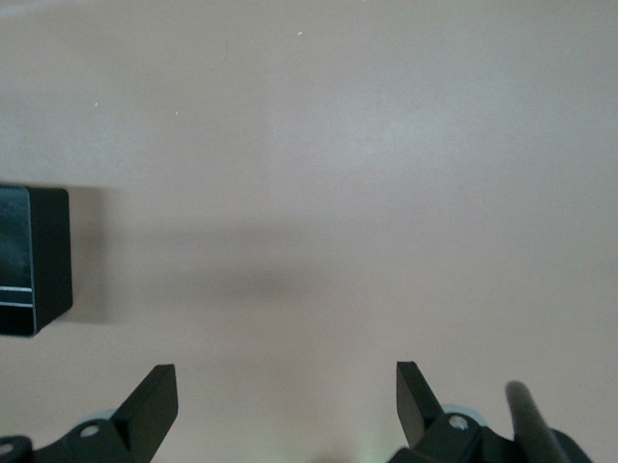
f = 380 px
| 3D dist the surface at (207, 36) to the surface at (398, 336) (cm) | 60.8 |
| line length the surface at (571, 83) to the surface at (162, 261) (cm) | 74.8 |
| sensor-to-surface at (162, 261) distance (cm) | 66.9 |
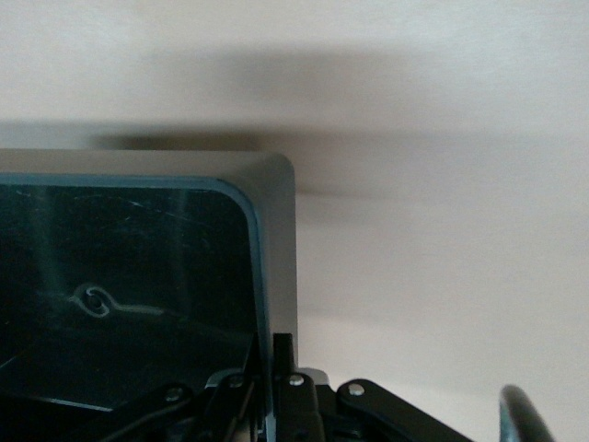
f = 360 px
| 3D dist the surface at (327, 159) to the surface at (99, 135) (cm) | 21.1 |
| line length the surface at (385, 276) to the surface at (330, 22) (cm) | 21.7 |
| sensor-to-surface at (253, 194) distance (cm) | 16.3 |
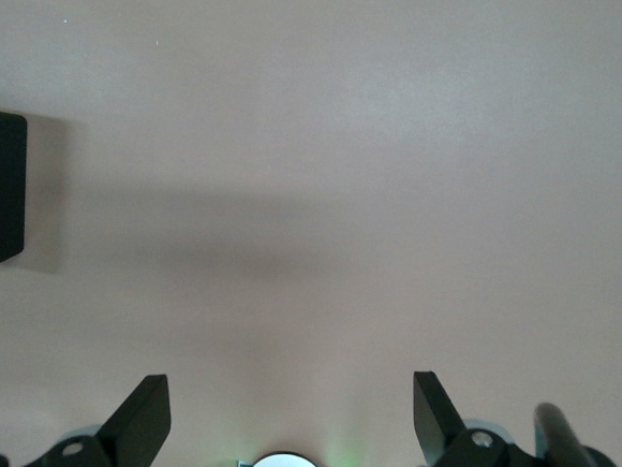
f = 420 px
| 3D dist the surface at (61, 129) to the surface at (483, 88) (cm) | 64.2 |
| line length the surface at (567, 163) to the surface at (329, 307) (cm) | 42.6 |
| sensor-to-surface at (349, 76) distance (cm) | 60.1 |
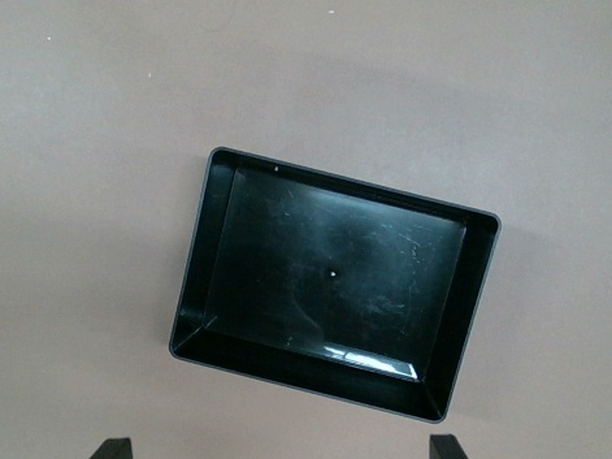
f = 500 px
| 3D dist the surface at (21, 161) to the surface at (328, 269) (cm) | 42.8 |
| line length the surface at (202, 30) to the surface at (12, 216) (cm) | 35.1 |
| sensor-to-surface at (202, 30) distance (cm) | 64.8 |
